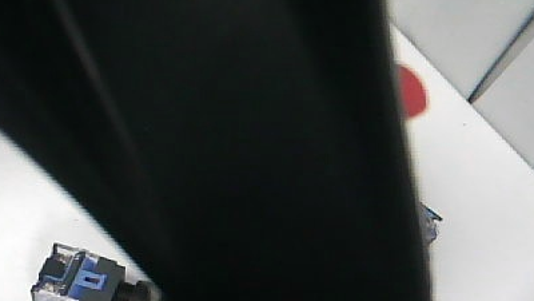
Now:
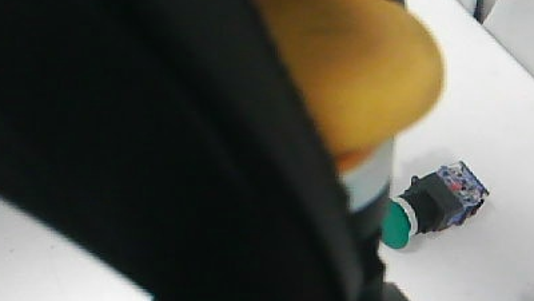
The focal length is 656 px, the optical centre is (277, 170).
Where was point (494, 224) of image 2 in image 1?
hidden
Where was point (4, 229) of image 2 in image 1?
out of view
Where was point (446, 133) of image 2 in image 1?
hidden
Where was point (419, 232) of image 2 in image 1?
hidden
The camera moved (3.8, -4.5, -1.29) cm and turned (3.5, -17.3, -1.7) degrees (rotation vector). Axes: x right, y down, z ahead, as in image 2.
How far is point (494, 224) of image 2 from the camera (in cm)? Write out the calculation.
Match in image 1: hidden, so can't triangulate
Depth by eye ~ 48.4 cm
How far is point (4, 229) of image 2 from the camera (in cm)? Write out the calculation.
Match in image 1: out of view, so can't triangulate
Depth by eye ~ 45.6 cm
